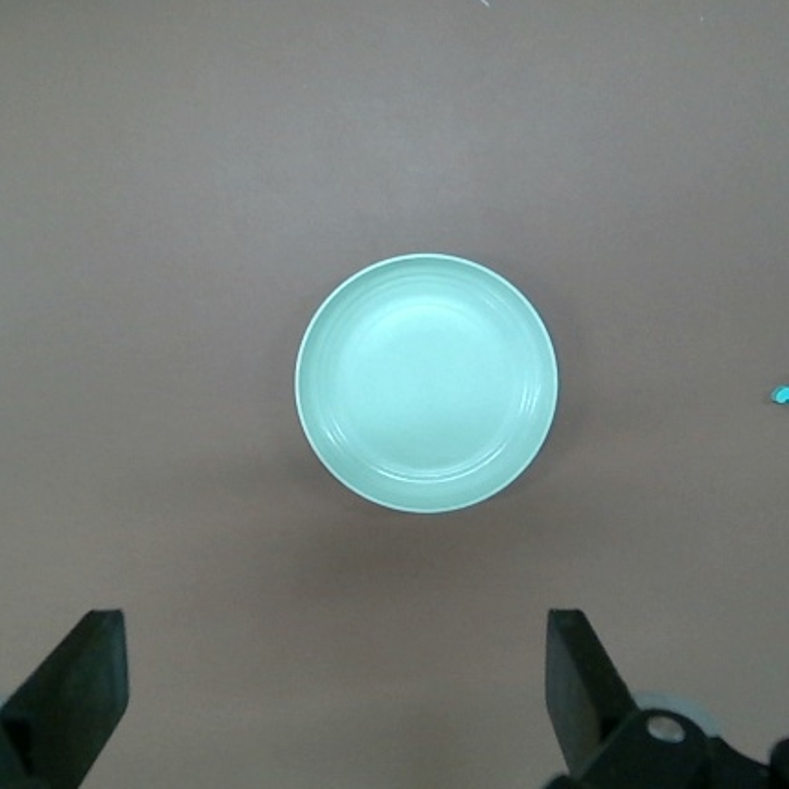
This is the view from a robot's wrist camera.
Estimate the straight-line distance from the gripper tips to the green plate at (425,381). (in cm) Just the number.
39.8
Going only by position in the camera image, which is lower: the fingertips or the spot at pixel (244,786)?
the spot at pixel (244,786)
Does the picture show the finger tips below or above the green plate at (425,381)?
below
